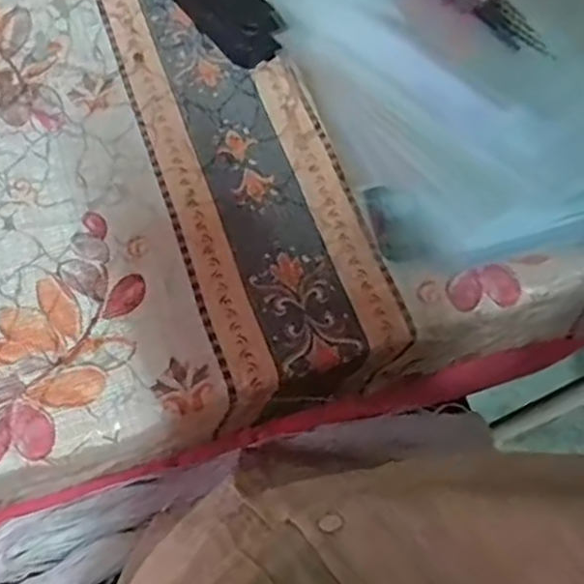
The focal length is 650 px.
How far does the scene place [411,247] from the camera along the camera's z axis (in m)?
0.454

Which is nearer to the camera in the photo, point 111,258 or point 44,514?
point 111,258

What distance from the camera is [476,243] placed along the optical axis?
460mm

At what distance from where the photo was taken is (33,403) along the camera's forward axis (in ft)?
1.222

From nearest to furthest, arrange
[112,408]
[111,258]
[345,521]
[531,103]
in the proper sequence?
[345,521] → [112,408] → [111,258] → [531,103]

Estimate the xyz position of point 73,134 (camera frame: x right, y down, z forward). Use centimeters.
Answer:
(-16.1, -11.6, 45.8)

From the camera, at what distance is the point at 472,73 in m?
0.482

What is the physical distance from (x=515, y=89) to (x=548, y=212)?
0.089 m

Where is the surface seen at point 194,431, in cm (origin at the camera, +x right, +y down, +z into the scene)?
(-6.1, 8.5, 39.9)

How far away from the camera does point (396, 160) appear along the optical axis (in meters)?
0.454

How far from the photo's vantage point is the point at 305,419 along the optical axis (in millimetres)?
593

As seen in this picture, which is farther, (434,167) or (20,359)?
(434,167)

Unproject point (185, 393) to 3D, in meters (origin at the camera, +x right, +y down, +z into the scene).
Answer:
(-0.066, 0.061, 0.392)

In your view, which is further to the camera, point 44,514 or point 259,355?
point 44,514

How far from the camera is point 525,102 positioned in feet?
1.561

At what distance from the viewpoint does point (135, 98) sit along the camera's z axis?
0.479 metres

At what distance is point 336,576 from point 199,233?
9.64 inches

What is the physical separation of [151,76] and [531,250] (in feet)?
0.974

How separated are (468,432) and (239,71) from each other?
0.349 m

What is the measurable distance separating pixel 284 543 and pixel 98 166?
0.292 m

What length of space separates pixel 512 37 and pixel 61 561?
520mm

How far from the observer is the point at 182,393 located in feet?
1.286

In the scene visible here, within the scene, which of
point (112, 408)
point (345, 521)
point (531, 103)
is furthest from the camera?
point (531, 103)
